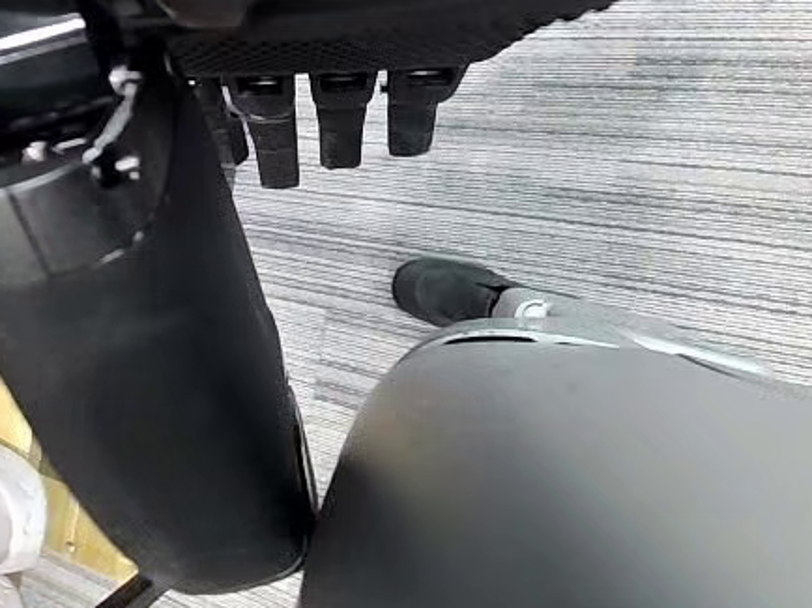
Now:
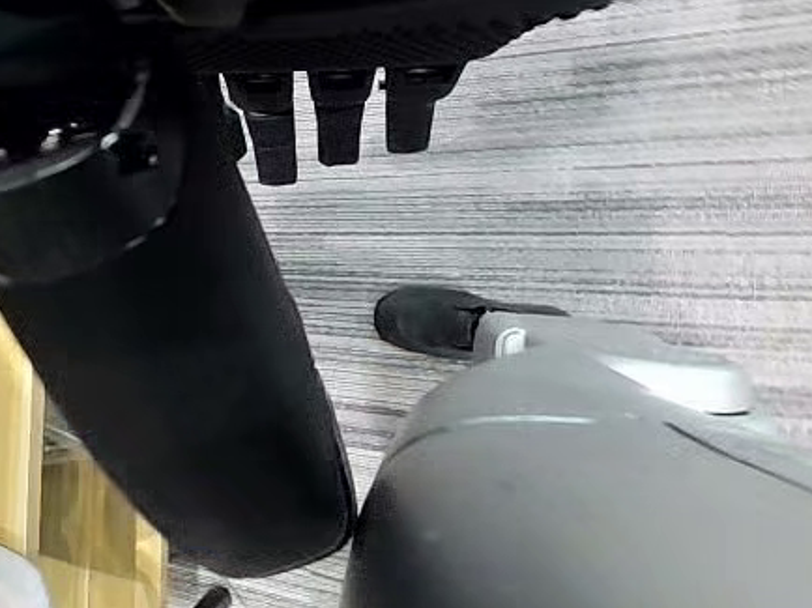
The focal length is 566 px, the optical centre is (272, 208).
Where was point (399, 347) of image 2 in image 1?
[415, 317]
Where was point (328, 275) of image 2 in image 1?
[350, 239]
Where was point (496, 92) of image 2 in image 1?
[551, 74]
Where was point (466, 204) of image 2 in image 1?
[502, 184]
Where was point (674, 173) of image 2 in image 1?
[723, 177]
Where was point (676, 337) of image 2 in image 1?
[699, 341]
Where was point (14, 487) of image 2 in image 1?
hidden
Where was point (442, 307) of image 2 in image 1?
[464, 281]
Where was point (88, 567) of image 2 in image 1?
hidden
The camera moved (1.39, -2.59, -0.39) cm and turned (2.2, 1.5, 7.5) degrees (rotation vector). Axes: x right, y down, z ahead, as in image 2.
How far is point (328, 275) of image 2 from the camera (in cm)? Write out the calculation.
Same point in image 1: (350, 239)
Lens distortion: small
With the camera's turn undone = (350, 239) rotated by (-2.2, -1.5, -7.5) degrees = (340, 251)
Shift in y = 251 - 275 = -24 px
Pixels from centre = 251 - 208 = 43 px
Depth = (focal length × move down - pixels from centre × move ahead) / shift = (566 × (-2.59) - 43 × (-0.39)) / (-24) = (-1465.94 - (-16.77)) / (-24) = -1449.17 / (-24) = 60.4 cm
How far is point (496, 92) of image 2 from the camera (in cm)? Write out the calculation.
Same point in image 1: (551, 74)
Lens distortion: small
With the camera's turn undone = (551, 74) rotated by (-2.2, -1.5, -7.5) degrees = (512, 65)
Shift in y = 65 - 92 = -27 px
Pixels from centre = 65 - 208 = -143 px
Depth = (focal length × move down - pixels from centre × move ahead) / shift = (566 × (-2.59) - (-143) × (-0.39)) / (-27) = (-1465.94 - 55.77) / (-27) = -1521.71 / (-27) = 56.4 cm
